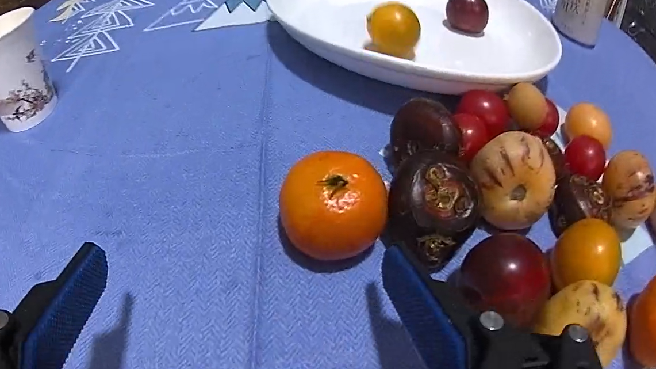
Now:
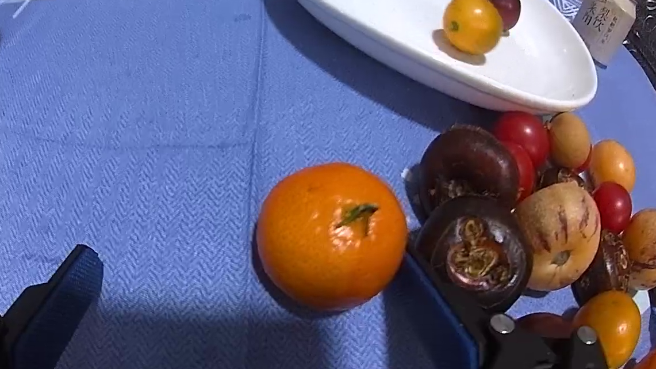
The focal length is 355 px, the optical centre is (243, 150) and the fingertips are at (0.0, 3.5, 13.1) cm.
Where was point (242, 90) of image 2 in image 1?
[254, 108]
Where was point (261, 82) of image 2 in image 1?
[268, 101]
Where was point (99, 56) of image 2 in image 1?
[142, 95]
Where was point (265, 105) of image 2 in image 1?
[271, 116]
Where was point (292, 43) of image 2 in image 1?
[292, 70]
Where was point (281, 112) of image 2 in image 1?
[283, 120]
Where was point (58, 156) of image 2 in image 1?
[117, 165]
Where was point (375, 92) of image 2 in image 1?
[358, 98]
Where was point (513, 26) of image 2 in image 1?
[485, 26]
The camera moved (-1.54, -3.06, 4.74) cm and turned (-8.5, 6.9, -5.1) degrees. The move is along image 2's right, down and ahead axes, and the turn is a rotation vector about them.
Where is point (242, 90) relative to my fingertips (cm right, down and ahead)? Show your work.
Match in image 1: (254, 108)
Lens distortion: small
Corrected for the turn = (254, 108) rotated by (8.5, -6.9, 5.1) degrees = (217, 52)
Shift in y = 52 − 90 = -38 px
Pixels from centre = 52 − 150 = -98 px
Depth = (focal length × move down − pixels from centre × move ahead) ÷ shift = (355 × (-3.06) − (-98) × 4.74) ÷ (-38) = (-1086.3 − (-464.52)) ÷ (-38) = -621.78 ÷ (-38) = 16.4 cm
Right of the camera = (x − centre x) × depth ÷ focal length = (242 − 243) × 16.4 ÷ 355 = 0.0 cm
Down from the camera = (y − centre y) × depth ÷ focal length = (90 − 150) × 16.4 ÷ 355 = -2.8 cm
From the fingertips = (right, down, depth) − fingertips = (0.0, -2.8, 16.4) − (0.0, 3.5, 13.1) = (0.0, -6.3, 3.3) cm
If I closed now, would that point be between the fingertips? no
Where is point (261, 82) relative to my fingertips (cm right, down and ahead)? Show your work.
Match in image 1: (268, 101)
Lens distortion: small
Corrected for the turn = (268, 101) rotated by (8.5, -6.9, 5.1) degrees = (232, 47)
Shift in y = 47 − 82 = -35 px
Pixels from centre = 47 − 150 = -103 px
Depth = (focal length × move down − pixels from centre × move ahead) ÷ shift = (355 × (-3.06) − (-103) × 4.74) ÷ (-35) = (-1086.3 − (-488.22)) ÷ (-35) = -598.08 ÷ (-35) = 17.1 cm
Right of the camera = (x − centre x) × depth ÷ focal length = (261 − 243) × 17.1 ÷ 355 = 0.9 cm
Down from the camera = (y − centre y) × depth ÷ focal length = (82 − 150) × 17.1 ÷ 355 = -3.3 cm
From the fingertips = (right, down, depth) − fingertips = (0.9, -3.3, 17.1) − (0.0, 3.5, 13.1) = (0.9, -6.8, 4.0) cm
If I closed now, would that point be between the fingertips? no
